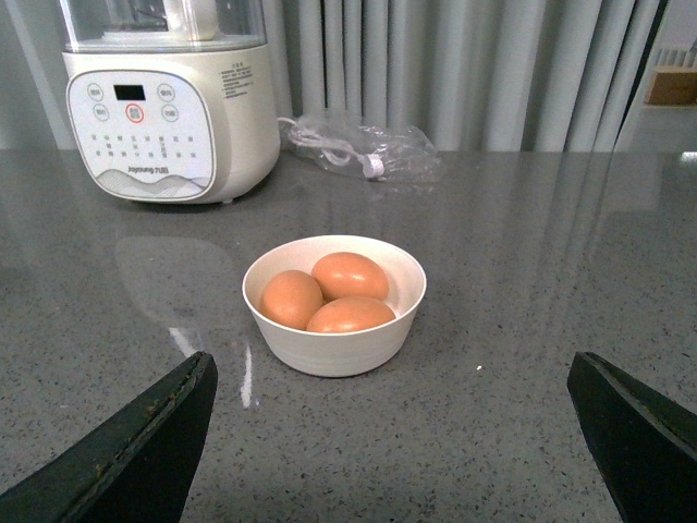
the point at column 493, row 390 z distance from camera (cm) = 25.5
the point at column 658, row 307 observed depth (cm) = 32.5
distance between the point at column 658, row 307 and the point at column 493, row 390 (cm) = 16.9
the point at column 139, row 174 range from camera (cm) = 44.5
distance camera to the point at column 655, row 64 (cm) = 63.4
the point at column 471, row 245 depth value (cm) = 41.5
the point at column 176, row 478 camera depth (cm) = 8.3
the point at column 197, row 409 camera range (cm) = 8.9
